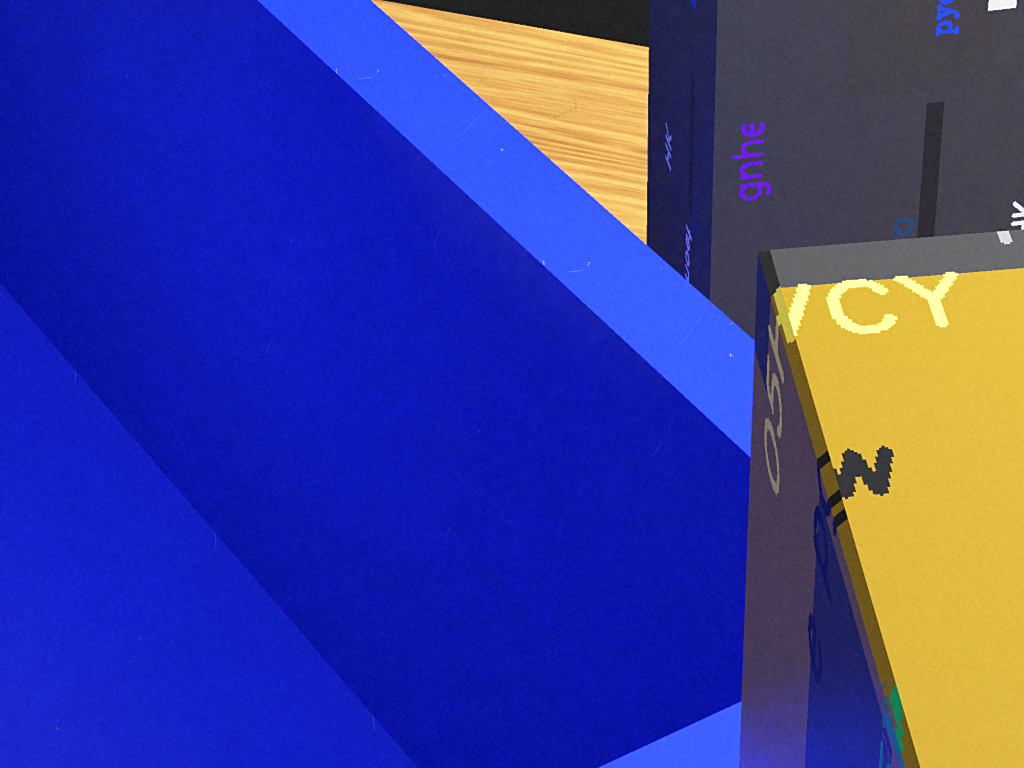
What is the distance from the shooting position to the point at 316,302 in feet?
1.598

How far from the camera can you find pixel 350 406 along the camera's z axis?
490mm

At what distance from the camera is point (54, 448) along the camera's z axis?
57.7 centimetres

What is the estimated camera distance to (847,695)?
0.250m

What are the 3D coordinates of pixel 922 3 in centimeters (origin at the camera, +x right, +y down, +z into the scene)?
(5.7, -5.3, 48.0)

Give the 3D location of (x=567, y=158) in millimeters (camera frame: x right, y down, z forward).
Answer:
(10, -42, 649)

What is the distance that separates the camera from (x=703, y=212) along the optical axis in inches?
19.78

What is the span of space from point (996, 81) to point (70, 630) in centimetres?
16.9

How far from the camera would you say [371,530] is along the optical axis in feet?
1.639

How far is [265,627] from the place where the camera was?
1.778ft

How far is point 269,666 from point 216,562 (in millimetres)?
26

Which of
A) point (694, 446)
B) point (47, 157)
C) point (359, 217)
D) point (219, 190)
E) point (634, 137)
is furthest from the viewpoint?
point (634, 137)

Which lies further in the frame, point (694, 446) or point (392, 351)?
point (392, 351)

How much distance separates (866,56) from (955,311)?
0.725ft

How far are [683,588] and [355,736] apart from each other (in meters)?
0.118

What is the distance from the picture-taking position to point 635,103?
663 millimetres

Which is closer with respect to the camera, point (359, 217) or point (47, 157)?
point (359, 217)

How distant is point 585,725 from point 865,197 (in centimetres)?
9.4

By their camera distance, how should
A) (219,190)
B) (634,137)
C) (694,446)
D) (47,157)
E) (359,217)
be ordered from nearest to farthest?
(694,446) → (359,217) → (219,190) → (47,157) → (634,137)

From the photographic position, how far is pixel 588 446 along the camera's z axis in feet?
1.398

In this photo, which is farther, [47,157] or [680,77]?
[47,157]

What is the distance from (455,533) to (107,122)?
4.09 inches

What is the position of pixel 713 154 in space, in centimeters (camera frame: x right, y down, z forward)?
(2.9, -3.3, 49.0)
